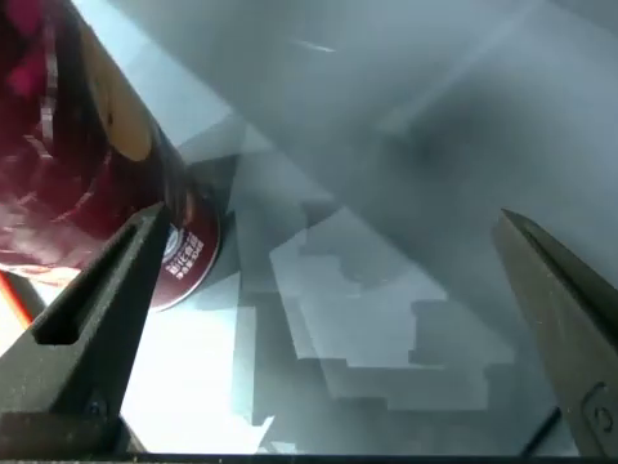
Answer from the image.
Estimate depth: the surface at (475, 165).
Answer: Approximately 8.4 inches
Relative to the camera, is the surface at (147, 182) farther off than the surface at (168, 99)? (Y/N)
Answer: N
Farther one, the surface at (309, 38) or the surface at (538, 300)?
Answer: The surface at (309, 38)
